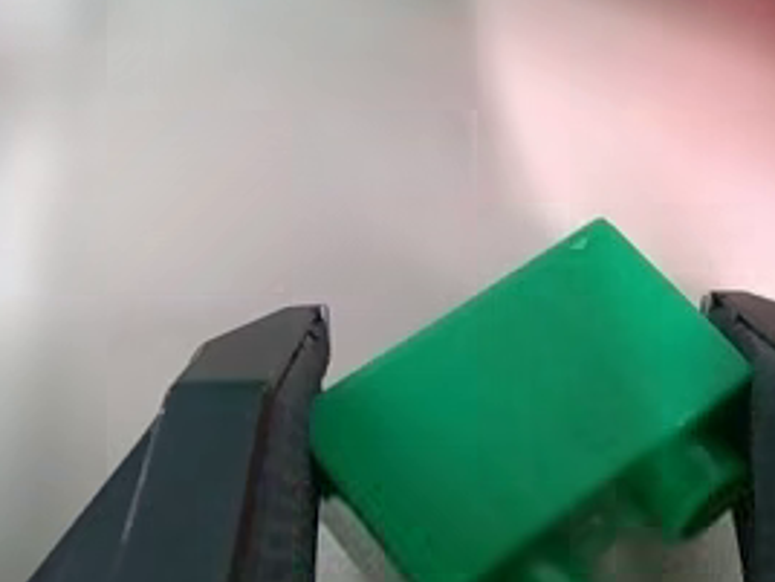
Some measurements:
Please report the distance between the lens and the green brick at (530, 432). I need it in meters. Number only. 0.085
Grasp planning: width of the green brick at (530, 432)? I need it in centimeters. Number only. 2.1
